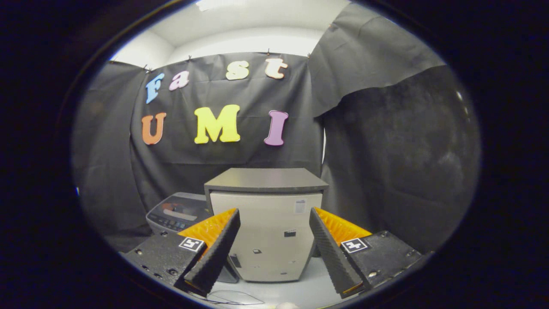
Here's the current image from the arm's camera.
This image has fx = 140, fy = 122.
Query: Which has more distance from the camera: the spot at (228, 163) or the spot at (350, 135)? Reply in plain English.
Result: As for the spot at (350, 135) and the spot at (228, 163), the farther away is the spot at (228, 163).
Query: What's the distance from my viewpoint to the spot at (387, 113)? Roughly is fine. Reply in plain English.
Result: In camera coordinates, the spot at (387, 113) has a depth of 41 cm.
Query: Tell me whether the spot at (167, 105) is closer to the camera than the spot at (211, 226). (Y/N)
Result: N
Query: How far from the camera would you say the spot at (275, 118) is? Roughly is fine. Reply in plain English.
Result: From the lens, the spot at (275, 118) is about 98 cm away.
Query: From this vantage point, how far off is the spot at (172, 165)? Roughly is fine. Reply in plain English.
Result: The range from the camera to the spot at (172, 165) is 89 cm.
